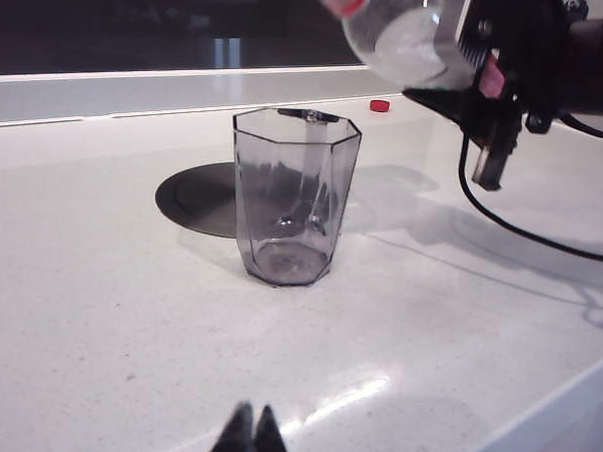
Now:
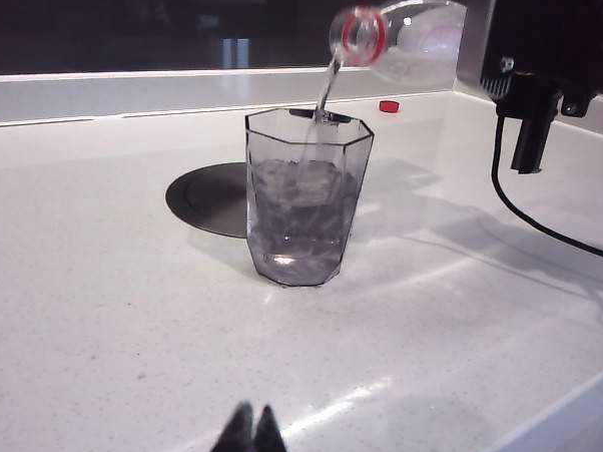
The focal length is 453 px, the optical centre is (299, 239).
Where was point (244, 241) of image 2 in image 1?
[234, 241]
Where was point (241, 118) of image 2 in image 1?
[230, 118]
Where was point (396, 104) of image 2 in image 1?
[386, 104]
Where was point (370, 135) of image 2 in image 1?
[357, 134]
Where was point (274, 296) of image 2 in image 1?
[265, 296]
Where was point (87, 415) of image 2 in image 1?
[76, 416]
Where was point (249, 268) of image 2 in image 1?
[239, 268]
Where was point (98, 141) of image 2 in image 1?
[87, 142]
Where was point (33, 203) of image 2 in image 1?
[21, 204]
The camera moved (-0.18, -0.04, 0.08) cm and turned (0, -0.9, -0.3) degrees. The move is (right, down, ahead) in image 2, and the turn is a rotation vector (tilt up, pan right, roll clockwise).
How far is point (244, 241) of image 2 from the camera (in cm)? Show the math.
In image 1: (234, 241)
Lens distortion: small
Without the rotation = (234, 241) rotated by (0, 0.9, 0.3) degrees = (241, 241)
Shift in x = 241 - 244 = -3 px, too small to triangulate
Estimated depth ≈ 35.4 cm
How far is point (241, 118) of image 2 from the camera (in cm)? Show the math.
In image 1: (230, 118)
Lens distortion: small
Without the rotation = (230, 118) rotated by (0, 0.9, 0.3) degrees = (238, 118)
Shift in x = 238 - 241 = -3 px, too small to triangulate
Estimated depth ≈ 65.2 cm
